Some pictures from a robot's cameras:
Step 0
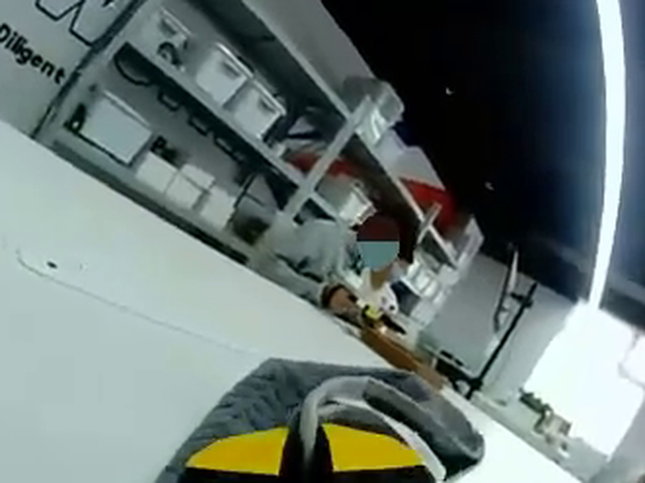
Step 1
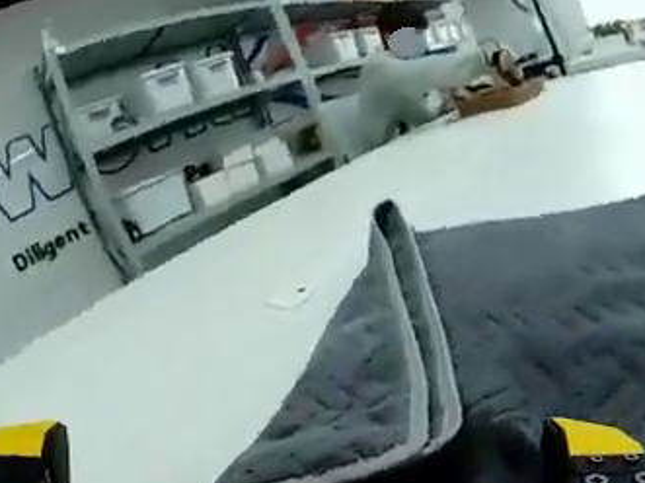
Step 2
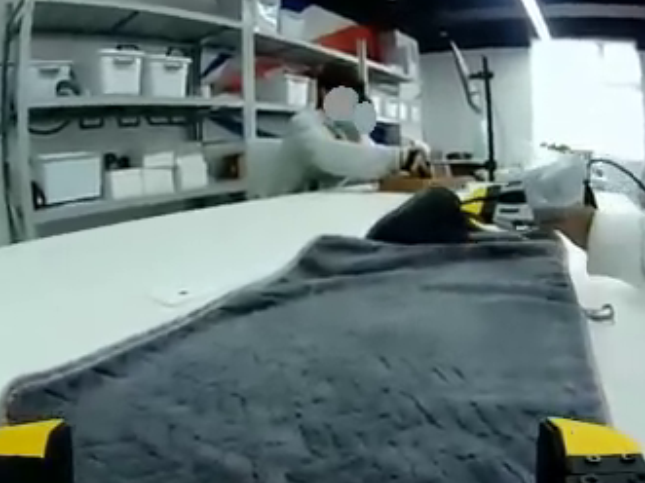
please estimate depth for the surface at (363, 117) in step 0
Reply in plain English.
Roughly 2.79 m.
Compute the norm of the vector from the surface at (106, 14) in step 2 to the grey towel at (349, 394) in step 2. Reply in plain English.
About 2.51 m apart.
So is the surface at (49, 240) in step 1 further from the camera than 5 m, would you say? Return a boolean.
False
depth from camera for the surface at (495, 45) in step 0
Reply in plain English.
That's 2.46 m.
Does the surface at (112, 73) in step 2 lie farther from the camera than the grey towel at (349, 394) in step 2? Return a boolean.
True
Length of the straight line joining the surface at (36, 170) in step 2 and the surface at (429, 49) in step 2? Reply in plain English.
About 6.13 m apart.
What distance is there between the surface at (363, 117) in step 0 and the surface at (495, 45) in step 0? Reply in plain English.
Around 1.10 m.
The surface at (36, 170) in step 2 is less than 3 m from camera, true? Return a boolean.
True
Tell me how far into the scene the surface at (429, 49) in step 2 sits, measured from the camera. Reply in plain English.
6.16 m or so.
